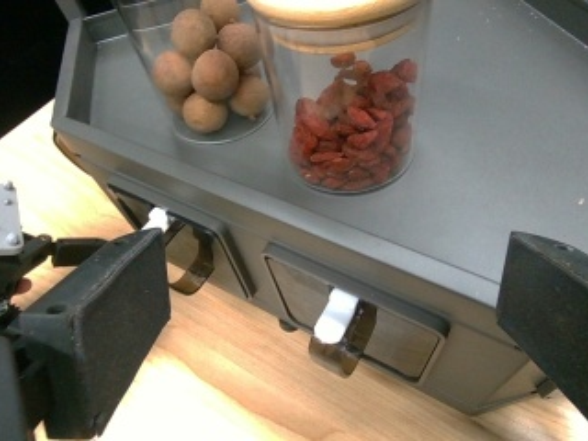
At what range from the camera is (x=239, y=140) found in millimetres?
215

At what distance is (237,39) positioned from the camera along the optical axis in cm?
18.0

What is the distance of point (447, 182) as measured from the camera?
17.9 cm

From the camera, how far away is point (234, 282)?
0.817 ft

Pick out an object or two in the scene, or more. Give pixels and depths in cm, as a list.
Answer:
- drawer handle (335, 326): 16.6 cm

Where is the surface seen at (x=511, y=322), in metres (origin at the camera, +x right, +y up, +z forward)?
(0.050, -0.023, 0.091)

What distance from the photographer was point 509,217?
0.164 m

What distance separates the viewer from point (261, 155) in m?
0.207

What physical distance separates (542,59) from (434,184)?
11.4cm

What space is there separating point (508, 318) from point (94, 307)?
0.087 metres

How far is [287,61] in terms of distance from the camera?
0.138m

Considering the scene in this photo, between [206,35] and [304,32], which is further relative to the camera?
[206,35]

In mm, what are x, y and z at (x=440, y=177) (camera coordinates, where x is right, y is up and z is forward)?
(66, 20, 181)

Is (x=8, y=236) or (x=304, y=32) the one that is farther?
(x=8, y=236)

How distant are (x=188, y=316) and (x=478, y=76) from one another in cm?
24.6

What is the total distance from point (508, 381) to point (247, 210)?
12.8cm

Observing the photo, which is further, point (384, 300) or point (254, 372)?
point (254, 372)

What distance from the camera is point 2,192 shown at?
22.6cm
